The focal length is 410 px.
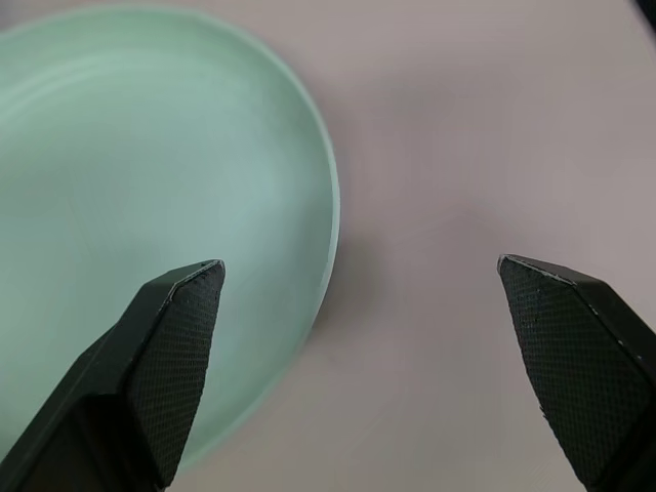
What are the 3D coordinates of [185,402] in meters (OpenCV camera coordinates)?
(-0.026, 0.030, 0.077)

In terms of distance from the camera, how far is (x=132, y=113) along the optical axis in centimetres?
17.6

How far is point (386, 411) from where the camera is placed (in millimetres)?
136

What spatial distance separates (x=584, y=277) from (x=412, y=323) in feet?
0.235

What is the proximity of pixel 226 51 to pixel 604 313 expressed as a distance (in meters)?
0.160

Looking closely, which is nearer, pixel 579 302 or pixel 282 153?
pixel 579 302

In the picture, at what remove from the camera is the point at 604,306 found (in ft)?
0.228

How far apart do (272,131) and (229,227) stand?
4.2 cm

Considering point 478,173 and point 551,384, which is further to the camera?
point 478,173

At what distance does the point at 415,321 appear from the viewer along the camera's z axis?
144mm

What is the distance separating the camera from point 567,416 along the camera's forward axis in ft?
0.249

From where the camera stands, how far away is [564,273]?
0.081m

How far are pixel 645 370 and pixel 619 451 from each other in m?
0.015

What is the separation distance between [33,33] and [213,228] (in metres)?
0.121

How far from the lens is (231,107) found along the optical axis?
0.169 m

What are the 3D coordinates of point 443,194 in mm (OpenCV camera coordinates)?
(48, -21, 159)

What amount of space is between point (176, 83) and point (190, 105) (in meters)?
0.012

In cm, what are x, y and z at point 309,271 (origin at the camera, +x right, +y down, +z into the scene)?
(-0.4, 0.9, 14.3)

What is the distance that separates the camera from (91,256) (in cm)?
15.9

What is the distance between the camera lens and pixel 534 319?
0.287ft

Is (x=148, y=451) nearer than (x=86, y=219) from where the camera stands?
Yes
